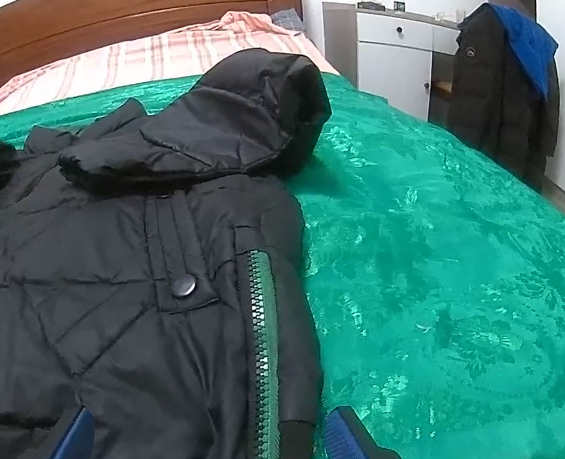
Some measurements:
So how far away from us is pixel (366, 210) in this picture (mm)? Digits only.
309
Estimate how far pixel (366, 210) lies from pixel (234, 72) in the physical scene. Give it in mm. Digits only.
182
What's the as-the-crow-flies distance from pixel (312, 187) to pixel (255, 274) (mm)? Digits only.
178
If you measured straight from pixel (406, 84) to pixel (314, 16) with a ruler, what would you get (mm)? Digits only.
585
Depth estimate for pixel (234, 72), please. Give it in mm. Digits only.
352
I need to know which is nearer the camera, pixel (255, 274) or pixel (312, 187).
pixel (255, 274)
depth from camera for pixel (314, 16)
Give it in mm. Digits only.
1736
